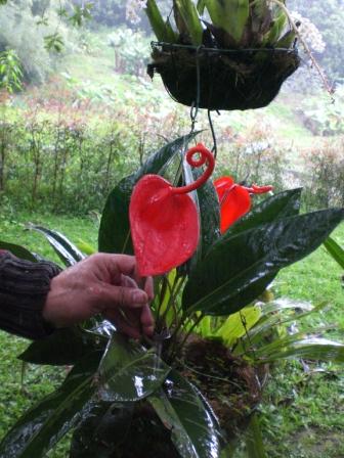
Report the longest visible dimension of the hanging basket near (222, 75).
0.25 m

In this picture, how far from the camera is the hanging basket near (222, 75)?
1.46 m

